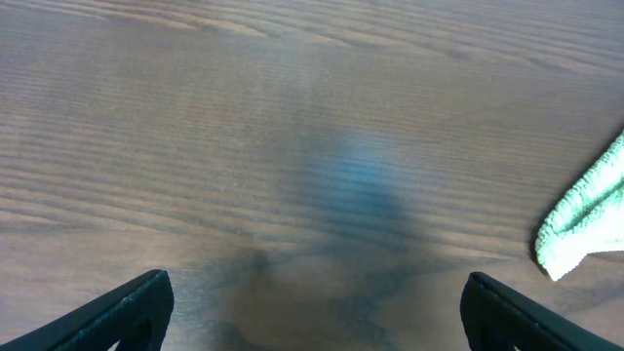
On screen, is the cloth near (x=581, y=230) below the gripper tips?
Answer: No.
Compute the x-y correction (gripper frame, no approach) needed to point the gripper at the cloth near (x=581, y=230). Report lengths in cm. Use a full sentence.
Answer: The alignment correction needed for the cloth near (x=581, y=230) in the gripper's own frame is 17.7 cm right and 5.1 cm down.
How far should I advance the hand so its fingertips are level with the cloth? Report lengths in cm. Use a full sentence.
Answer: In the gripper's forward direction, the gap from the tips to the cloth measures 9.9 cm.
